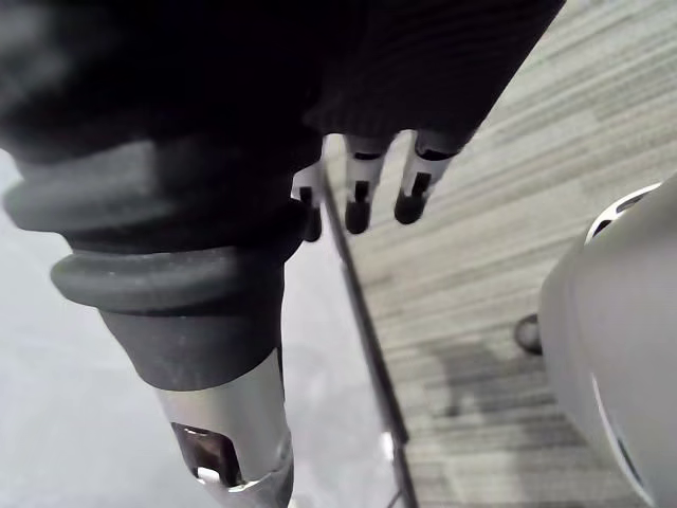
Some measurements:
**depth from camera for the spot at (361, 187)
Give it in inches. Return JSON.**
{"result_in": 6.3}

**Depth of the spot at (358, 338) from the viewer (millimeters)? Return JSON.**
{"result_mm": 585}

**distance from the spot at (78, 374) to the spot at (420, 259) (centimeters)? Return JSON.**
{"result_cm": 51.9}

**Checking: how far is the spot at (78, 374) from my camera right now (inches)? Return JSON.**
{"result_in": 8.3}

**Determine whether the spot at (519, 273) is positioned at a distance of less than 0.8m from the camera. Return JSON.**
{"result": true}

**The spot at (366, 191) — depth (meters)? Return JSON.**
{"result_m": 0.164}

